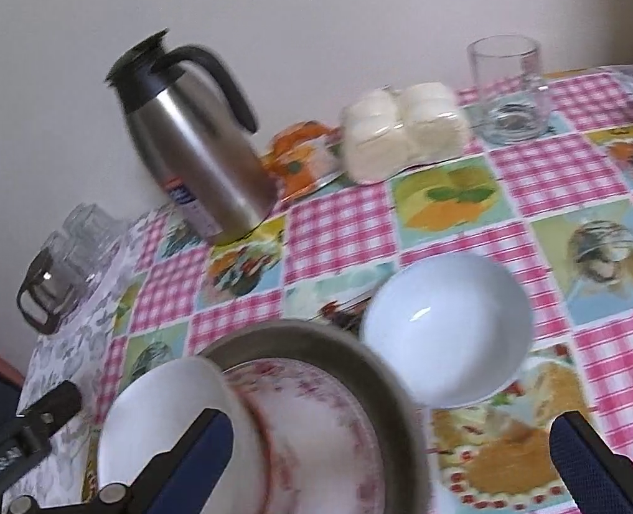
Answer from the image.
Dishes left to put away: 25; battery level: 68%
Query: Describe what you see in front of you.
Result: A table with a pink checked, food-patterned cloth holds dishes in a metal basin, a white bowl, a steel jug, a glass mug and some packages, with gripper fingers at the bottom edge.
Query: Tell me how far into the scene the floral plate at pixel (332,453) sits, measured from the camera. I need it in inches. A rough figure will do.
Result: 9 inches.
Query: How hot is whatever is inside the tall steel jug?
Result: Can't tell from the photo.
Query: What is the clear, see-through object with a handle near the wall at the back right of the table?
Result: It is a glass mug.
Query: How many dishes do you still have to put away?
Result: I have 25 dishes left to put away.
